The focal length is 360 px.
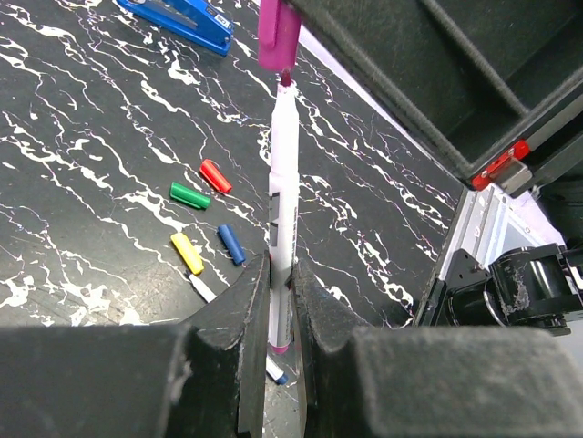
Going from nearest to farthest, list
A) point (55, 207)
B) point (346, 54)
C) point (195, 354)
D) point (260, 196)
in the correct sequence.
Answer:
point (195, 354) < point (346, 54) < point (55, 207) < point (260, 196)

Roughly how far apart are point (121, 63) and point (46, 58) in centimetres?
7.4

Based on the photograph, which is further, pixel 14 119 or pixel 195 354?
pixel 14 119

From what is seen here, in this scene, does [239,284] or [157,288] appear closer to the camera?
[239,284]

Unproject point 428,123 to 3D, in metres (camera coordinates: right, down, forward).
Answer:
(0.042, -0.029, 0.105)

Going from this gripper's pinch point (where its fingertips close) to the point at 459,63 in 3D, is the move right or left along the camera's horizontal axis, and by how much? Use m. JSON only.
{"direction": "right", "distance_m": 0.053}

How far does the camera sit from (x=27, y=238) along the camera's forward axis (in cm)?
28.7

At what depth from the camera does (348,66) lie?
3.94 inches

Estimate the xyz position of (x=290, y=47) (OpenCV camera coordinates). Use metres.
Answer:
(0.001, -0.047, 0.097)

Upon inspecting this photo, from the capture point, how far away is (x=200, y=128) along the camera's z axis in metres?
0.417

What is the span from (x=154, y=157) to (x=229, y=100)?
138 mm

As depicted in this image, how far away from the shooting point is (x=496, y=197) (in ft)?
2.069

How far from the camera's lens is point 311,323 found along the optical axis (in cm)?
8.2

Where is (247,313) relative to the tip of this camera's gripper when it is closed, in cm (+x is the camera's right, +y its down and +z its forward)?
(-0.8, 0.4, -6.0)

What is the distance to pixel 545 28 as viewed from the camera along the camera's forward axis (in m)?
0.105

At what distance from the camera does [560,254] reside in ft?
1.115

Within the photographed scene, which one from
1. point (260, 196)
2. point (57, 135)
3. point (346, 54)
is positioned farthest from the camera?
point (260, 196)

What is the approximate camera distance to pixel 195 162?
0.392 meters

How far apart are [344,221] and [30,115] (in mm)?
351

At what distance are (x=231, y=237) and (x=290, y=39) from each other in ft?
0.902

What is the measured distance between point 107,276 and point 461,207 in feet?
1.705

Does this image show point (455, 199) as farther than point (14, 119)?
Yes

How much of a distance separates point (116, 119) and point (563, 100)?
0.381 metres

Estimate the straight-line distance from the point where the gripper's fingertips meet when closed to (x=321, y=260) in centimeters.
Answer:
26.1

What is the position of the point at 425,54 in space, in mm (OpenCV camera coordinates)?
(40, -47, 100)

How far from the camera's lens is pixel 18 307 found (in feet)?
0.868

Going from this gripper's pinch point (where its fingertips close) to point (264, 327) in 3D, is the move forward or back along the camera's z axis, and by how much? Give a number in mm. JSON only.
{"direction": "back", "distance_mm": 26}
